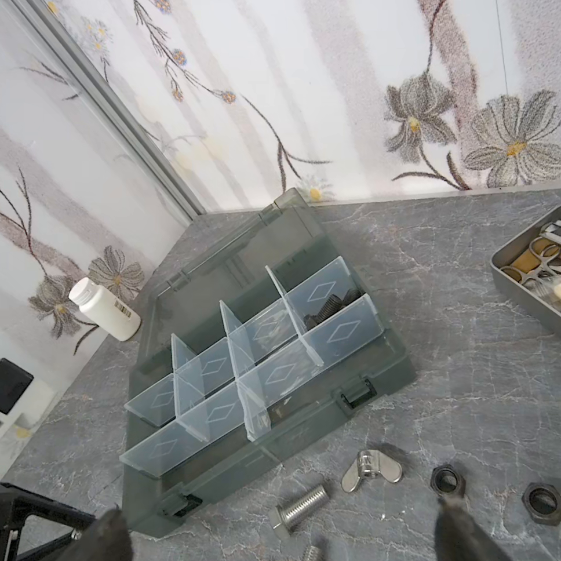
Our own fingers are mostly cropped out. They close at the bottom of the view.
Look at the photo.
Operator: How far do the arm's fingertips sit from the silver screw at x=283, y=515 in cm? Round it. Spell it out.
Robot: Twenty-five centimetres.
